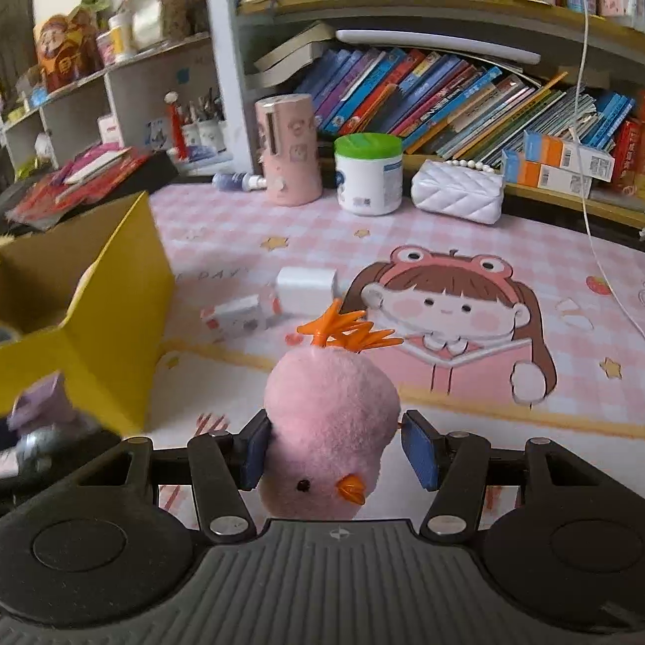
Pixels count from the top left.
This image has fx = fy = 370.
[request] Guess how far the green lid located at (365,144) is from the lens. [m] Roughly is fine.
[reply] 0.44 m
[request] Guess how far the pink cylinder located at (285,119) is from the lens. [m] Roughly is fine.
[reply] 0.45 m
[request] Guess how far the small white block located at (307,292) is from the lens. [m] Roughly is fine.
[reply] 0.33 m
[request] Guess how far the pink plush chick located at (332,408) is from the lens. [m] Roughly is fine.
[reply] 0.11 m
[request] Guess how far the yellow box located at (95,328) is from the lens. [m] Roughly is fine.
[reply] 0.21 m
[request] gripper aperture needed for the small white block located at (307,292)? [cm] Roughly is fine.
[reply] 5 cm
